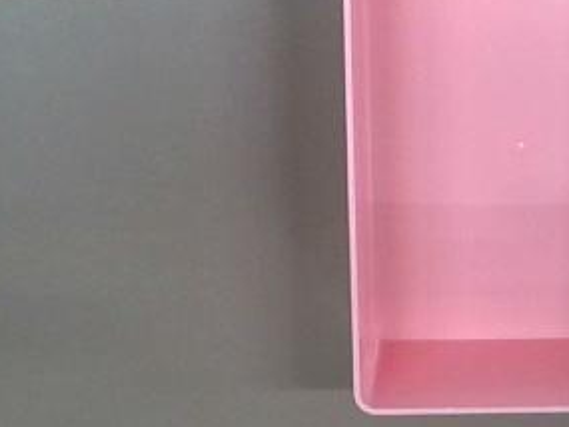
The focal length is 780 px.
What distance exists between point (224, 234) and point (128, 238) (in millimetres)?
74

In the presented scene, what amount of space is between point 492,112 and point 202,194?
224 millimetres

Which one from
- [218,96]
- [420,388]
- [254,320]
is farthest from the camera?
[254,320]

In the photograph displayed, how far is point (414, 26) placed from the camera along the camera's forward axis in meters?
0.543

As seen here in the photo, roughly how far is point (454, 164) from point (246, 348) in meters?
0.216

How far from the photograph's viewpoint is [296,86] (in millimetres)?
564

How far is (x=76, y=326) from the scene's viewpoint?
63.0cm

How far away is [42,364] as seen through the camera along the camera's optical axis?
641 millimetres

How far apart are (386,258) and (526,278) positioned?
0.108m

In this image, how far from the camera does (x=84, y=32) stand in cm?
57.4

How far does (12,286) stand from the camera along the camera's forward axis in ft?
2.061

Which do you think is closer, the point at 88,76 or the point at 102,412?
the point at 88,76

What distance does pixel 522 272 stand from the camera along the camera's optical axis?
575mm

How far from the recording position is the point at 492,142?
1.821 feet

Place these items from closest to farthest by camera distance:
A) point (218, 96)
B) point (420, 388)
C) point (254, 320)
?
point (420, 388) < point (218, 96) < point (254, 320)

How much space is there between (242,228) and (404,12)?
0.657ft

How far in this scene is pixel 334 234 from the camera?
586mm

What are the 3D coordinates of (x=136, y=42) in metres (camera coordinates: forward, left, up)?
(0.571, 0.106, 0.124)

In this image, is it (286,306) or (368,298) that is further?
(286,306)

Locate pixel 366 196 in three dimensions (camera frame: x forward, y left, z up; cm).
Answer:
(55.6, -6.0, 1.2)

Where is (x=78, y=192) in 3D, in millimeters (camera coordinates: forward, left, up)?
(604, 154, 16)

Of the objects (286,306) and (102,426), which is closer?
(286,306)

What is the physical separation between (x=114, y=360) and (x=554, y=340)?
345mm
